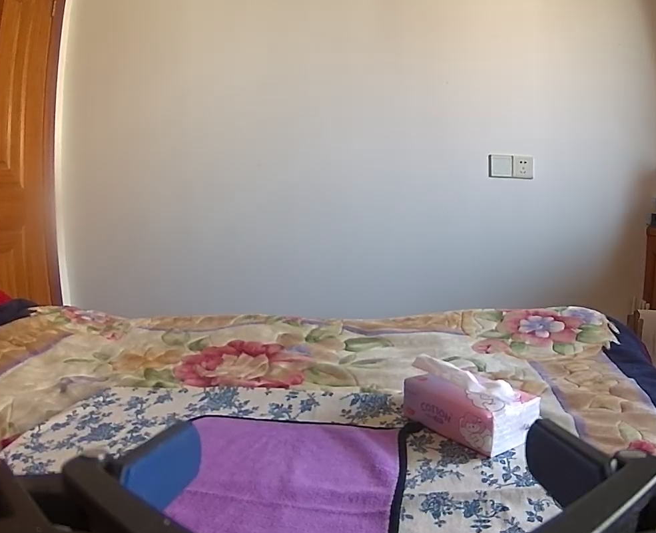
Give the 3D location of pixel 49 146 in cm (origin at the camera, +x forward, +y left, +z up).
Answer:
(198.0, 129.1, 57.7)

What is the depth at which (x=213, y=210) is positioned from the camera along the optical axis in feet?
6.53

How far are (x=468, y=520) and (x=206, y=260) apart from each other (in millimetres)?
1767

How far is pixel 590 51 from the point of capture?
5.434ft

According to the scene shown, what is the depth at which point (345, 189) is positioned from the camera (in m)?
1.90

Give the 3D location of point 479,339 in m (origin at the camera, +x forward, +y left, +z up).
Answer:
(1.030, -0.328, -0.157)

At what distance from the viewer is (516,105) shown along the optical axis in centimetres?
174.7

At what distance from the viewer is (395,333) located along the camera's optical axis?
106.7 cm

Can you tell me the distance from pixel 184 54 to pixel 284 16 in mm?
450

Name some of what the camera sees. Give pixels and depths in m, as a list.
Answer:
- purple towel [296,485]: 0.465 m

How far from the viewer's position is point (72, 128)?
2.04 m

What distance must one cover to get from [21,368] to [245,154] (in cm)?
131.1

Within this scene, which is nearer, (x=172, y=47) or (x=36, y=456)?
(x=36, y=456)

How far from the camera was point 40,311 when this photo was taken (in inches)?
44.89

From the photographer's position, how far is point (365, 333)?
1094mm

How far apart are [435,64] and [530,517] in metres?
1.73

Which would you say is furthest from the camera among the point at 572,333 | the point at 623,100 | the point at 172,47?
the point at 172,47

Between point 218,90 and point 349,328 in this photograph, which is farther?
point 218,90
